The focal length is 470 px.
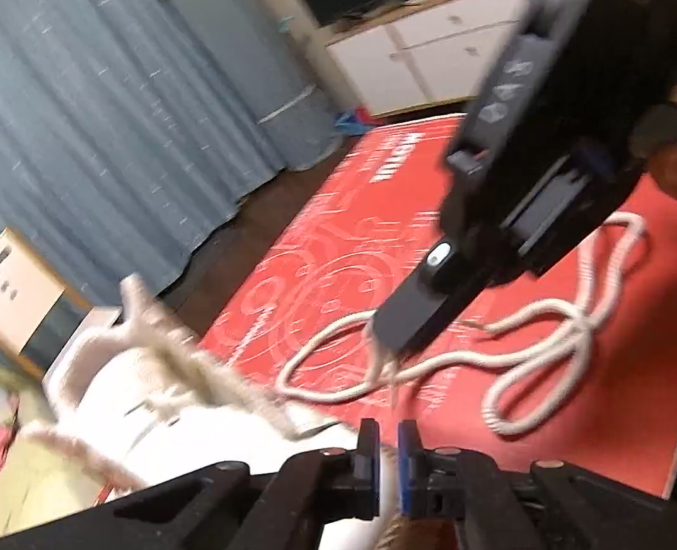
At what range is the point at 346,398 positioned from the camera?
289 mm

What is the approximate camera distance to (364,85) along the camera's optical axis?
2.217 metres

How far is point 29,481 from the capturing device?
42.85 inches

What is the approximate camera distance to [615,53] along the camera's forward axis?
118 millimetres

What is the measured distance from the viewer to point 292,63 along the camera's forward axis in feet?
8.045

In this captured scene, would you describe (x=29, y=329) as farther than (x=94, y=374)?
Yes

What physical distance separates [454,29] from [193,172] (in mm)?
1608

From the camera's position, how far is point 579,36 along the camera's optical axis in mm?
109

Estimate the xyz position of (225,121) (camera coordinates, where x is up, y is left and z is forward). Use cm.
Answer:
(89.9, 66.4, 259.6)

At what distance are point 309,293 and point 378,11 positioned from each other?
6.815ft

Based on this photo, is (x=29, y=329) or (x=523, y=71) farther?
(x=29, y=329)

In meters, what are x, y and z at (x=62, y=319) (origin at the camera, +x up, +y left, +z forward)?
(-0.194, 1.404, 2.084)

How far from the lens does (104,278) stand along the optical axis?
2.254 m

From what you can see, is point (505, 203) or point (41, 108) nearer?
point (505, 203)

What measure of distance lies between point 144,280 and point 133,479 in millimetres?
2412

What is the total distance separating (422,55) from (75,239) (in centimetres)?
187.8

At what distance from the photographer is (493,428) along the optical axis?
0.216 metres
